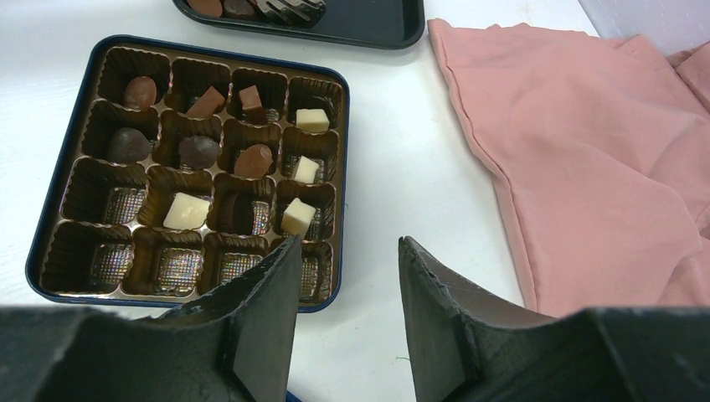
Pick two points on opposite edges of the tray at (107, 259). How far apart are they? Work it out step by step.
True size ≈ 18.1 cm
Opposite edges: (56, 167), (344, 181)
Size in the image = √((344 − 56)² + (181 − 167)²) = 288 px
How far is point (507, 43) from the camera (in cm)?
38.6
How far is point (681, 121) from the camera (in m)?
0.35
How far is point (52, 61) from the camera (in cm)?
29.6
